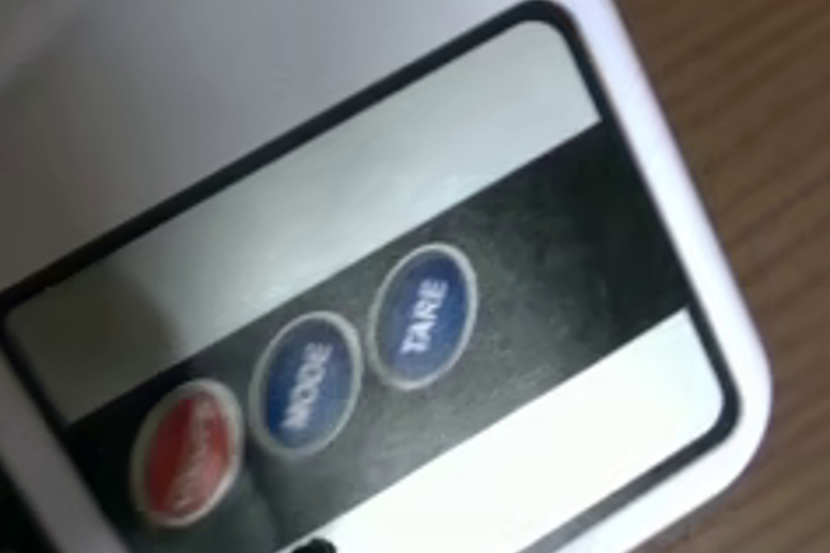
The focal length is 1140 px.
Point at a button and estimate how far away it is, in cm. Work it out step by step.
Location: (429, 292)
Edges: (425, 246), (425, 383)
Apparent size = 383 - 246 = 137 px
Real size ≈ 1.5 cm
Depth = focal length * real size / apparent size = 1140 * 1.5 / 137 = 12.5 cm
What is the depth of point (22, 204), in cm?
11.2
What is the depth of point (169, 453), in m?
0.118
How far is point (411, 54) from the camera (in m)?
0.117
